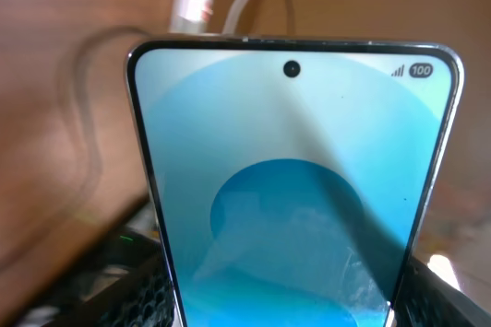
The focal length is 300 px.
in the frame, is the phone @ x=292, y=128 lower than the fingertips No.
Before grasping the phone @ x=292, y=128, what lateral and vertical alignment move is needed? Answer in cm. Just 0.2 centimetres to the right and 4.9 centimetres up.
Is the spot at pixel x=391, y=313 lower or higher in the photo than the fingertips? In the photo, the spot at pixel x=391, y=313 appears lower than the fingertips.
